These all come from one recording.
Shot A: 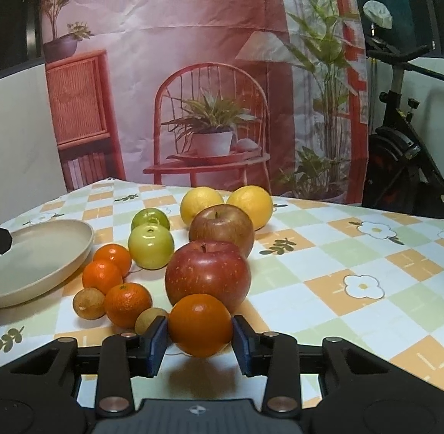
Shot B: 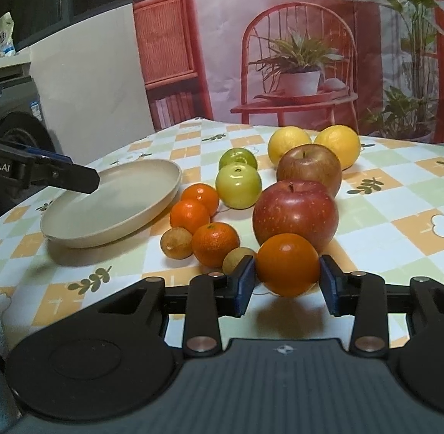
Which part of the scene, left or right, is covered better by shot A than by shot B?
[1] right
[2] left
1
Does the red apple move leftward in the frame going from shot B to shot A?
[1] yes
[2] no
1
